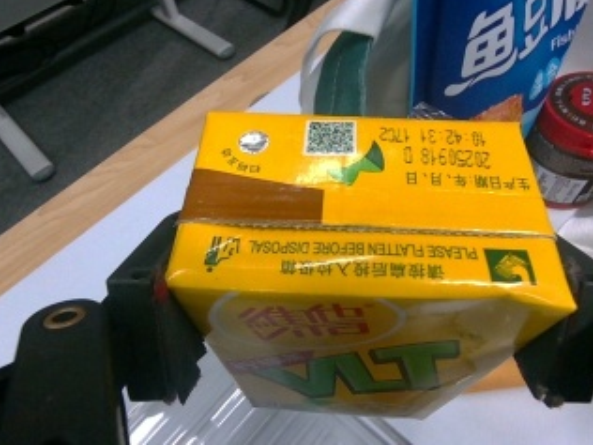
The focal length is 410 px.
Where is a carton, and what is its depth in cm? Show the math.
Pixel: (366, 275)
Opposite edges: (172, 259), (562, 273)
Size in pixels = sqrt((562 - 172)**2 + (273 - 259)**2) = 390 px
Physical size ~ 6.7 cm
Depth = focal length * physical size / size in pixels = 410 * 6.7 / 390 = 7.0 cm
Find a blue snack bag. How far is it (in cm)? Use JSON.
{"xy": [490, 38], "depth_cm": 18.6}
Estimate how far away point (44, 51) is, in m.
1.636
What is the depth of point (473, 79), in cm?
19.8
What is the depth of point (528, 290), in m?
0.067
